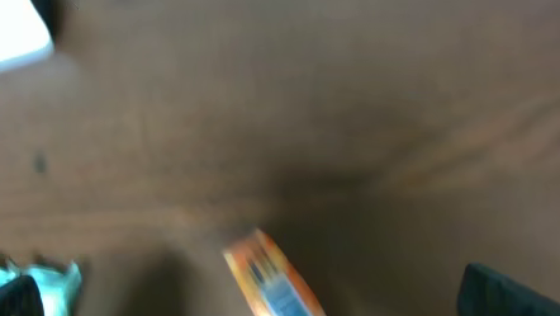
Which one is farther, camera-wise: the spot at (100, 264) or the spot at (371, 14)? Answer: the spot at (371, 14)
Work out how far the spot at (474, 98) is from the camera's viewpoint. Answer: about 311 mm
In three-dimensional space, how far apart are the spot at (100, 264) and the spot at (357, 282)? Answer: about 170 mm
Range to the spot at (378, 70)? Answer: about 327 mm
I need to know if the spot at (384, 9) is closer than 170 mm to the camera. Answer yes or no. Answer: no
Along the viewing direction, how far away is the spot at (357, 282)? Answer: about 259 mm
